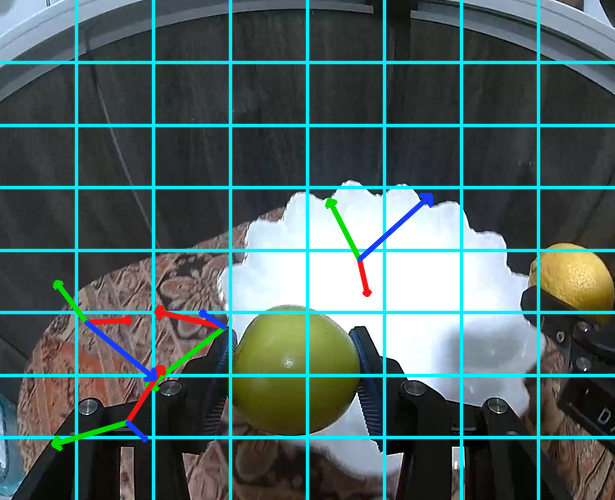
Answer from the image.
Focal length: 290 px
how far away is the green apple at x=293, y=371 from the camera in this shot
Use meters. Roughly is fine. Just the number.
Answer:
0.08
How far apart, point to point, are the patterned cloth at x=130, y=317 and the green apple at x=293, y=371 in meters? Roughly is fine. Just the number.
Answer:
0.27
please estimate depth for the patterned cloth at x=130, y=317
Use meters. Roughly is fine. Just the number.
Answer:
0.27
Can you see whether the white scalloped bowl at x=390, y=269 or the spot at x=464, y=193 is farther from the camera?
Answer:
spot at x=464, y=193
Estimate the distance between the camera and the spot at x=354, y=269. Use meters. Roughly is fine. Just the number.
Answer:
0.30
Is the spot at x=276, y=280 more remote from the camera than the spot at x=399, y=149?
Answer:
No
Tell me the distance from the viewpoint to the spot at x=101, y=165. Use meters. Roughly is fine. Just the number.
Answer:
0.29
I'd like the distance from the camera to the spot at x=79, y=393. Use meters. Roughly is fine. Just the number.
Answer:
0.20
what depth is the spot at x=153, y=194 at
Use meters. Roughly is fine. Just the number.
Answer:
0.35
